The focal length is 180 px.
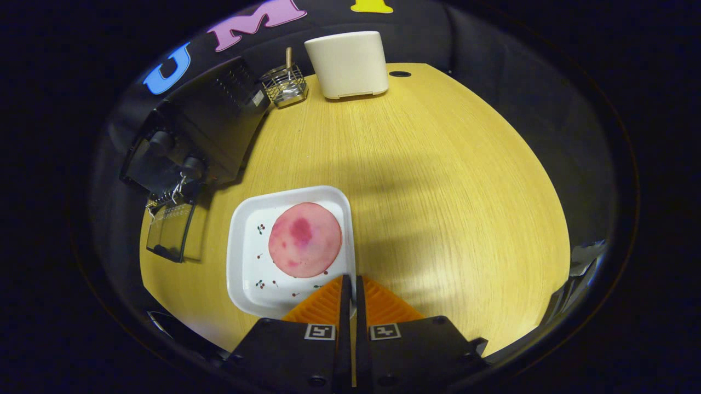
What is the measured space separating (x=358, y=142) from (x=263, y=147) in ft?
0.569

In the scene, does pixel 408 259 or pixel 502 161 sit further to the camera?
pixel 502 161

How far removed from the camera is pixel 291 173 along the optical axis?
9.24 inches

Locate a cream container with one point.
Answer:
(349, 63)

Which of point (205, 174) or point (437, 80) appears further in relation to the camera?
point (437, 80)

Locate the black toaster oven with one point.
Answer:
(211, 118)

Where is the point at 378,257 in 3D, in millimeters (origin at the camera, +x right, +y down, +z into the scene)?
(23, 59, 166)

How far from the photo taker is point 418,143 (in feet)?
0.724

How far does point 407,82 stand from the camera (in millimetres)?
312

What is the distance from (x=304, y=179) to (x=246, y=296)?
0.189m

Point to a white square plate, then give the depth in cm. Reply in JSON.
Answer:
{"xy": [249, 256], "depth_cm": 18.4}

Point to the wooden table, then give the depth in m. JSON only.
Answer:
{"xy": [438, 180], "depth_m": 0.191}

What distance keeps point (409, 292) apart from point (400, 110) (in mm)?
301

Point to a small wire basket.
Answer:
(285, 86)

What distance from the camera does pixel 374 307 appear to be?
95 mm

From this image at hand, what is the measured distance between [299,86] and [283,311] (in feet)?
1.490

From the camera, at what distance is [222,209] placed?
0.233 meters

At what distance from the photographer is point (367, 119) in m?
0.259

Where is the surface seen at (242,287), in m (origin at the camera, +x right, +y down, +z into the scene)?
(-0.136, 0.117, 0.164)

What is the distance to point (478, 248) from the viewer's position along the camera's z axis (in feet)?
0.487

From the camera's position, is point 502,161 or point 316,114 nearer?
point 502,161

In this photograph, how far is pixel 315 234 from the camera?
0.179 m
